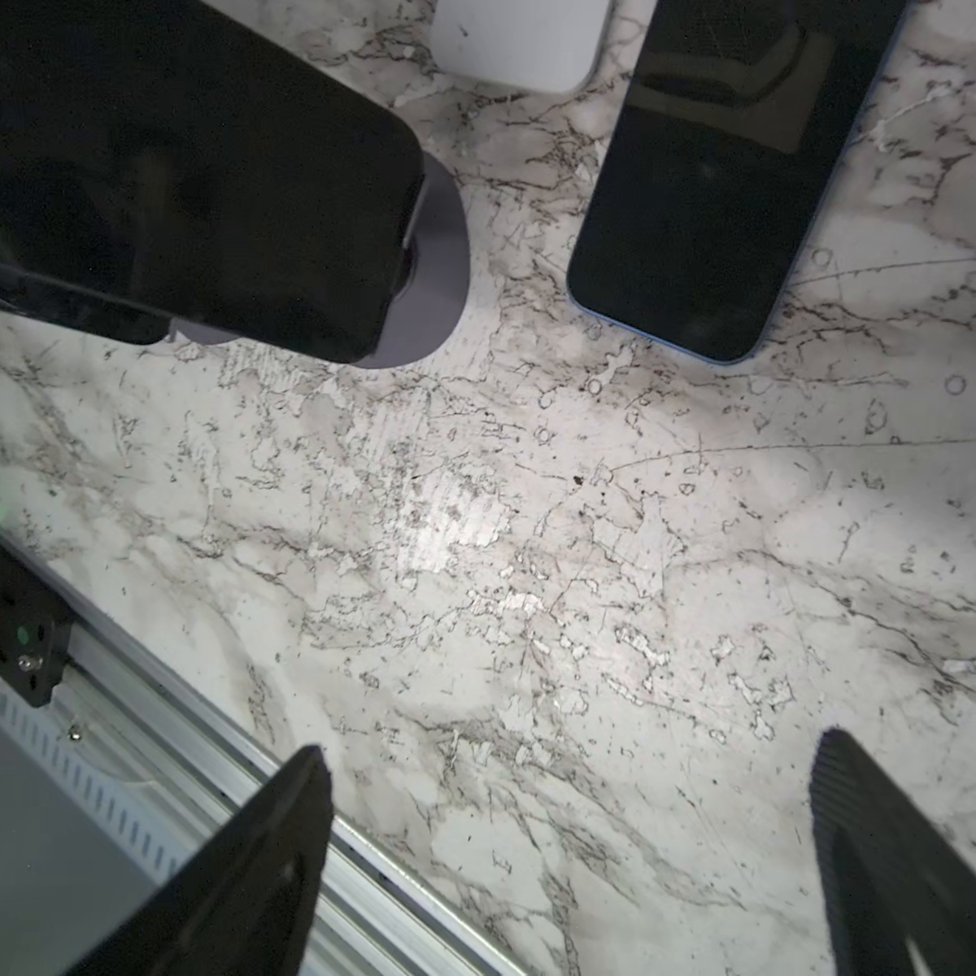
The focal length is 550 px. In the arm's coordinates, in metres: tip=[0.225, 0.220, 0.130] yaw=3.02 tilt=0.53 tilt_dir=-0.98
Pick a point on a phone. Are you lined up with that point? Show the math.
Phone: pixel (753, 76)
Going straight down, the gripper lands at: (645, 588)
Offset right in the image ≈ 0.032 m
Offset up in the image ≈ 0.156 m
Image right, in the arm's axes = (cos(yaw), sin(yaw)) = (cos(3.02), sin(3.02)) = (-0.993, 0.121)
Image up, in the arm's axes = (-sin(yaw), cos(yaw)) = (-0.121, -0.993)
Move = offset right * image right + offset up * image up = 0.032 * (-0.993, 0.121) + 0.156 * (-0.121, -0.993) = (-0.051, -0.151) m
New position = tip + move = (0.225, 0.220) + (-0.051, -0.151) = (0.174, 0.069) m
Distance to move = sqrt((-0.051)^2 + (-0.151)^2) = 0.159 m
Lined up (within 0.02 m)? 0.159 >= 0.02, so no
